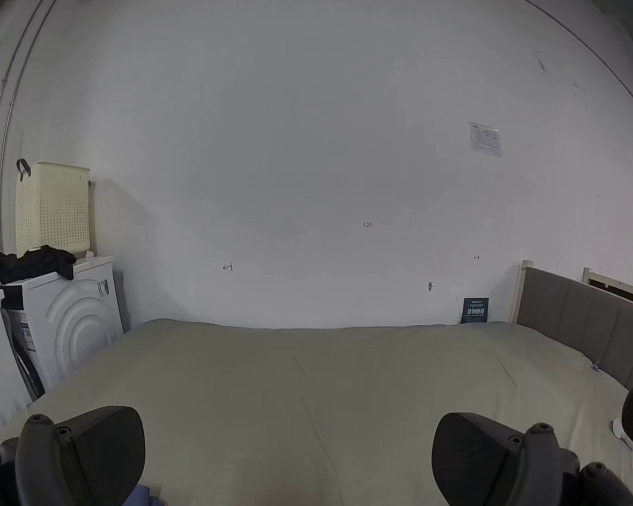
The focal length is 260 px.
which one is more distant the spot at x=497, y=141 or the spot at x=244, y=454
the spot at x=497, y=141

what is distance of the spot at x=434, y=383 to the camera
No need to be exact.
0.67 m

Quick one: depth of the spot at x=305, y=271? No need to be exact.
1.17 m

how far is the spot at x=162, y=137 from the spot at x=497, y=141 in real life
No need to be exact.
1.75 m

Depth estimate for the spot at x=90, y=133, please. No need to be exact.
1.06 m

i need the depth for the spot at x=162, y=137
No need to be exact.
1.09 m

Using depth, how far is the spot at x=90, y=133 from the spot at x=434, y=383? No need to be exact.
2.07 m

